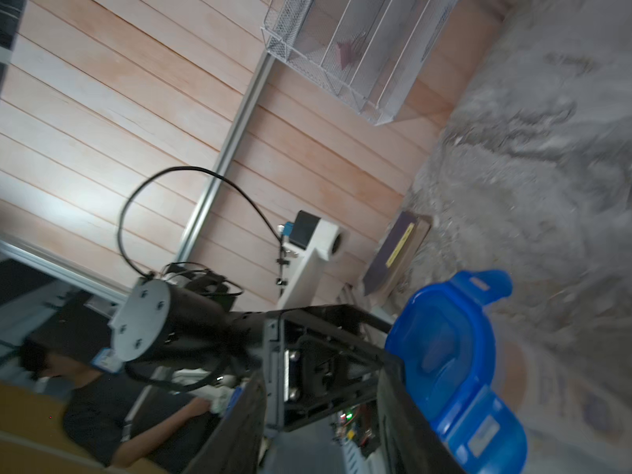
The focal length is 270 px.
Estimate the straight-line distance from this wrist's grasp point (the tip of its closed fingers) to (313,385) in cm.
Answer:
7.7

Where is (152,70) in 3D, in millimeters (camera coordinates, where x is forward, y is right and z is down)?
(606, -367, -351)

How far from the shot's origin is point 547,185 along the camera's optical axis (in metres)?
0.28

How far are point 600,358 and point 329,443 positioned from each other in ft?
1.42

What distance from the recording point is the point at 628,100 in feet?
0.77

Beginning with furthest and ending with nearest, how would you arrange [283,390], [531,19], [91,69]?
1. [91,69]
2. [531,19]
3. [283,390]

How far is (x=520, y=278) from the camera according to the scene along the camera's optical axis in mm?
268

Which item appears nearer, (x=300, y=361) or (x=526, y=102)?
(x=300, y=361)

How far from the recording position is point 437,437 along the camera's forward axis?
6.4 cm

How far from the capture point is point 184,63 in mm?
606

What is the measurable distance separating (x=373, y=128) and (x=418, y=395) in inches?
24.71

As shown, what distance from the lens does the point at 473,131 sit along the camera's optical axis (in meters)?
0.45

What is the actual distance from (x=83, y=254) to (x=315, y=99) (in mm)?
685

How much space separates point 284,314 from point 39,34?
2.725 ft

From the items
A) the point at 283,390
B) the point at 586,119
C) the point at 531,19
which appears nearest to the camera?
the point at 283,390

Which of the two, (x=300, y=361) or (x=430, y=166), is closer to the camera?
(x=300, y=361)

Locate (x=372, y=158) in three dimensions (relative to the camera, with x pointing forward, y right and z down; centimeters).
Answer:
(68.2, 14.7, -19.2)

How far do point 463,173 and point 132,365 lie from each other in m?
0.48

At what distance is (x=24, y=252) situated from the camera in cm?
66.0

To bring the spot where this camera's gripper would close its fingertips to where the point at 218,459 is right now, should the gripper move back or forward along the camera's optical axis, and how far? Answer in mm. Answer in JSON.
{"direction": "back", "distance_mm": 38}

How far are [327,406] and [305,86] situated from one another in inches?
25.40

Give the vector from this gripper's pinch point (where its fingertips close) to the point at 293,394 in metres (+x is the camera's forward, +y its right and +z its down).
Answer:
(0.061, -0.017, 0.036)

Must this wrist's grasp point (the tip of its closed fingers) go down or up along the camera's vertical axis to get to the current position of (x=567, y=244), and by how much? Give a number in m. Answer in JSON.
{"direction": "up", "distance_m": 0.043}

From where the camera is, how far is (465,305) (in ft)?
0.45

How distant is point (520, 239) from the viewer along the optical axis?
0.935ft

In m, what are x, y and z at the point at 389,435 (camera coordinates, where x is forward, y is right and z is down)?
(0.083, 0.023, 0.058)
